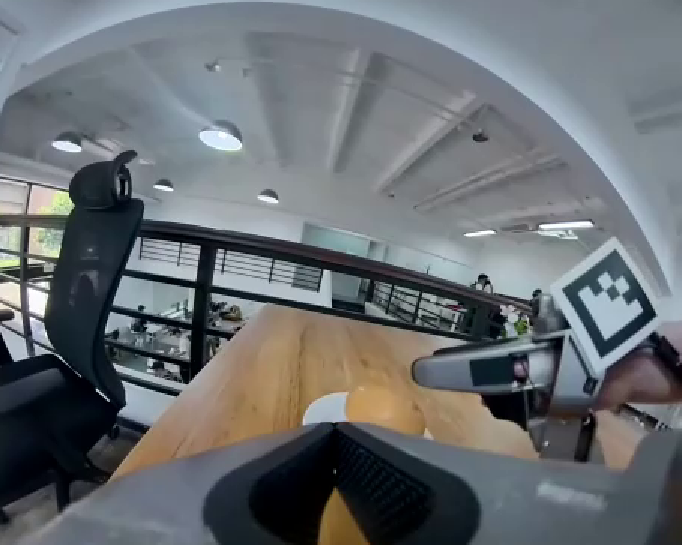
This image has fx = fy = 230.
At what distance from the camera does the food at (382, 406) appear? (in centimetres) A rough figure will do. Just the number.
20
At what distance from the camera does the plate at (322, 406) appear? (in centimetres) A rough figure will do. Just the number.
25
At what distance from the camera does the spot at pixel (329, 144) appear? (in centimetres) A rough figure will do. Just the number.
480
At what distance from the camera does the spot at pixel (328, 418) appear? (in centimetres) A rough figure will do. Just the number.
23
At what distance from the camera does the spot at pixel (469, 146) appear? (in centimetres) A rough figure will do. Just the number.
352
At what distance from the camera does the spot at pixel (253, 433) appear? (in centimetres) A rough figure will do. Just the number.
18
